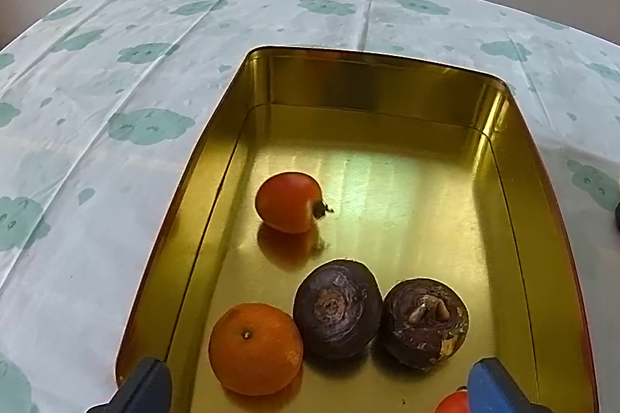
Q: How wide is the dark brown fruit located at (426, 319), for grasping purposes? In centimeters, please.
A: Approximately 3.8 centimeters.
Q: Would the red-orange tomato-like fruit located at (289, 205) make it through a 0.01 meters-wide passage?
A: no
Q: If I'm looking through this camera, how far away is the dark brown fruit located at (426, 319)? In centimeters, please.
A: Approximately 16.6 centimeters.
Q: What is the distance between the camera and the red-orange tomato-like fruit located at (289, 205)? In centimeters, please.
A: I'd say 20.2 centimeters.
